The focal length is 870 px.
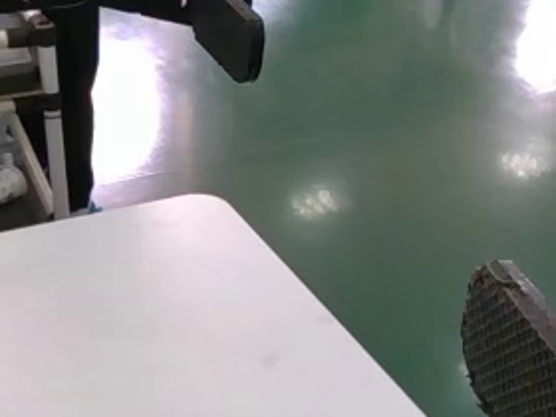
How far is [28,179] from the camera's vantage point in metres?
1.68

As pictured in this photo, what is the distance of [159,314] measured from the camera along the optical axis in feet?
3.14

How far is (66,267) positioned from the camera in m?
1.02

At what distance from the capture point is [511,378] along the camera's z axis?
134 mm

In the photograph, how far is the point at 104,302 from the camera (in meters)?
0.97

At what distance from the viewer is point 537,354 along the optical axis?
12.6cm

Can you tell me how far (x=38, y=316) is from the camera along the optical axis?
934 millimetres

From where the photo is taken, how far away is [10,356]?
875 mm

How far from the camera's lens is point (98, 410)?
0.82m
